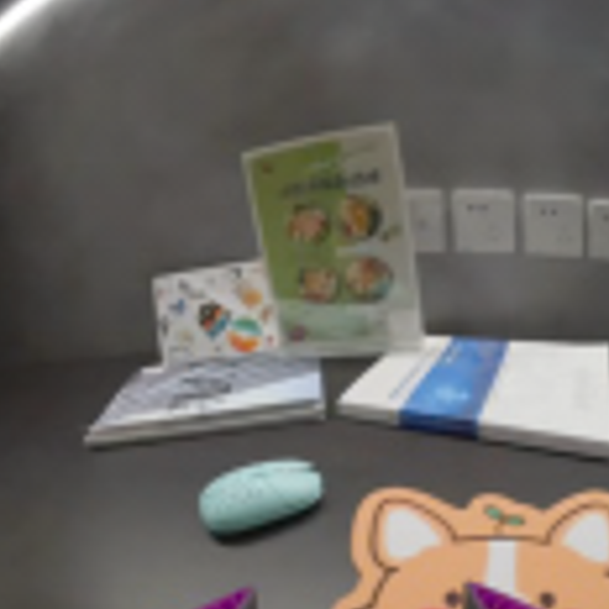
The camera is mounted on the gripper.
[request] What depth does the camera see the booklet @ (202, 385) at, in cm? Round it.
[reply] Estimated at 61 cm.
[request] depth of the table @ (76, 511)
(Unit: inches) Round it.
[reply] Roughly 15 in from the viewpoint.
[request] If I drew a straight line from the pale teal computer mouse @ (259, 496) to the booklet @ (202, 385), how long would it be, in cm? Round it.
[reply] Close to 30 cm.
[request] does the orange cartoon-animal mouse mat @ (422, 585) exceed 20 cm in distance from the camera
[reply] Yes
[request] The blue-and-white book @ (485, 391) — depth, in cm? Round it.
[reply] Looks like 47 cm.
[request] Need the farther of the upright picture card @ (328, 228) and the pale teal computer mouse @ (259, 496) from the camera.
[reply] The upright picture card is the more distant one.
